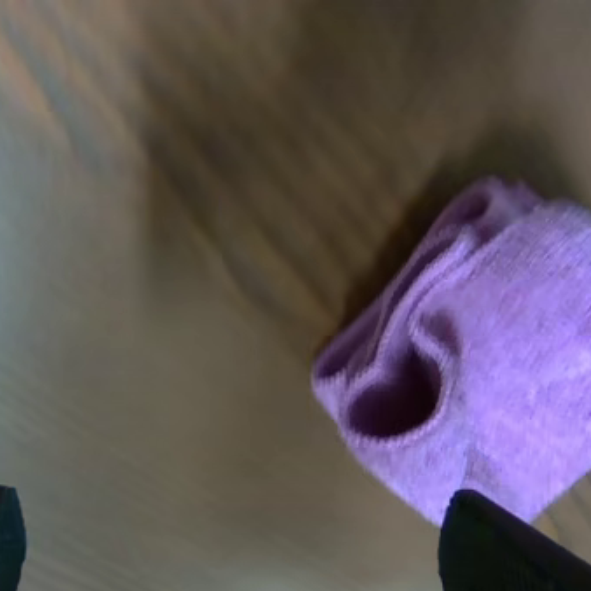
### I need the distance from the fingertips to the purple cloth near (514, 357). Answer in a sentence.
It measures 150 mm.

